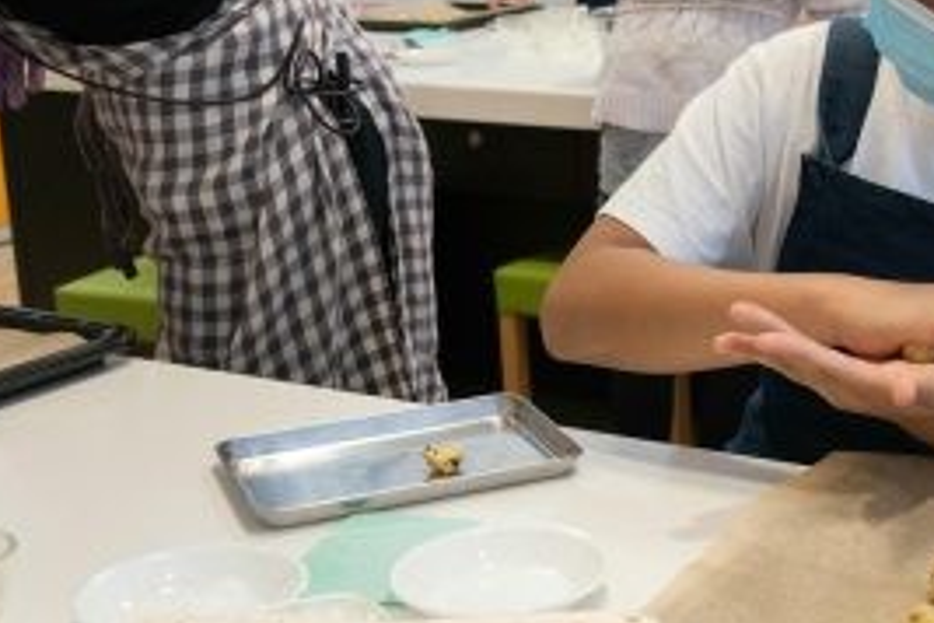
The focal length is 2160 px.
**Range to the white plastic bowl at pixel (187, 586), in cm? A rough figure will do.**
131 centimeters

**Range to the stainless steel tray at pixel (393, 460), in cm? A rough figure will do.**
149 centimeters

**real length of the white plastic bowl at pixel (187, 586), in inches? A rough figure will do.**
5 inches

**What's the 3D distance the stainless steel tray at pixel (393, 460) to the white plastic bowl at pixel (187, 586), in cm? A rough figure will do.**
21 centimeters

